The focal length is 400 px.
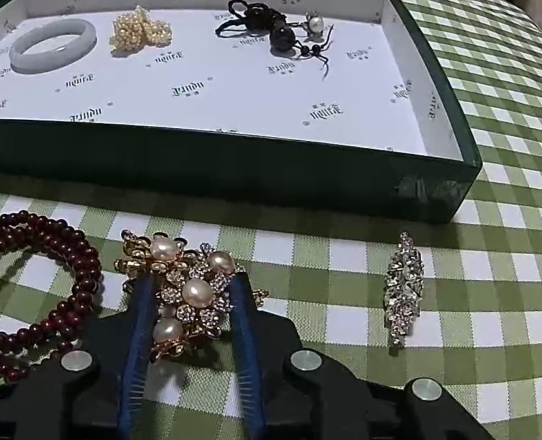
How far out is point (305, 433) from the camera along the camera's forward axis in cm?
6.8

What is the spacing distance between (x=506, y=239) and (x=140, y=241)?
0.157 metres

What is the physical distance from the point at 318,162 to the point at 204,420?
93mm

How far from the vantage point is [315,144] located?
133mm

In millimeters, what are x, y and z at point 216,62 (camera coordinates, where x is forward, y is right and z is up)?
(229, -31, 96)

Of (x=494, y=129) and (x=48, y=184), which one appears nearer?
(x=48, y=184)

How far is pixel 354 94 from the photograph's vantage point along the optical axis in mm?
215

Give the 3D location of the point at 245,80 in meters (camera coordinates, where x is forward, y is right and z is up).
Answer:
(0.218, -0.013, 0.080)

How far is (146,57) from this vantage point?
0.761 ft

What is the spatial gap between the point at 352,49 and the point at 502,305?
0.189 m

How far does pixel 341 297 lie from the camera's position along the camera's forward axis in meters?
0.139

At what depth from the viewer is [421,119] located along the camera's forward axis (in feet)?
0.651

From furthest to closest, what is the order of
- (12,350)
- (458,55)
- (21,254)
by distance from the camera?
(458,55), (21,254), (12,350)

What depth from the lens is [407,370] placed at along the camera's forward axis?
0.401 feet

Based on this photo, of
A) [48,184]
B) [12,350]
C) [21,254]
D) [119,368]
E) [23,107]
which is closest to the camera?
[119,368]

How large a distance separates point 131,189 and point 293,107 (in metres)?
0.095

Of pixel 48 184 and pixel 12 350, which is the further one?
pixel 48 184

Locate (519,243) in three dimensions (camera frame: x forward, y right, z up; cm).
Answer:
(15.8, 11.6, -1.3)

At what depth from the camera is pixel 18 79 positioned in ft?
0.705

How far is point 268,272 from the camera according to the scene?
0.143 metres

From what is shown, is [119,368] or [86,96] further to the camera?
[86,96]

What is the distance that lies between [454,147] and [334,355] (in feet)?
0.325

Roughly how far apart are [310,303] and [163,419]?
0.204 feet
